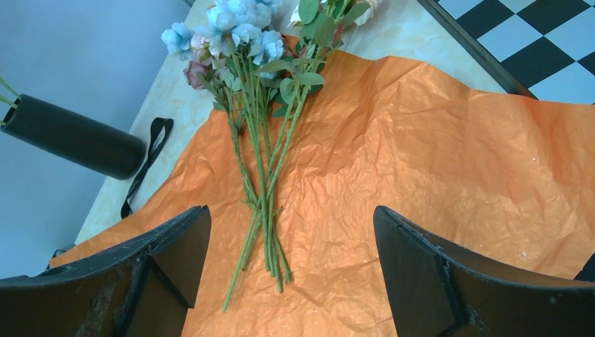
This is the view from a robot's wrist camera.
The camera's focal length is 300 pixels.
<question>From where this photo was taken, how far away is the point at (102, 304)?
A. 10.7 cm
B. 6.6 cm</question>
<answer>B</answer>
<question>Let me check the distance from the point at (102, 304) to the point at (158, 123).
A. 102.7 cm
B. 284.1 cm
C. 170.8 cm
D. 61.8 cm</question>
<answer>D</answer>
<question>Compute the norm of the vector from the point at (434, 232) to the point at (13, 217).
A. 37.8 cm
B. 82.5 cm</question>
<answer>B</answer>
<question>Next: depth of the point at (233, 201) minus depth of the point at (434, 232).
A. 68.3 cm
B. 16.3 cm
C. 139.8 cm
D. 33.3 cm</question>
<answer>B</answer>
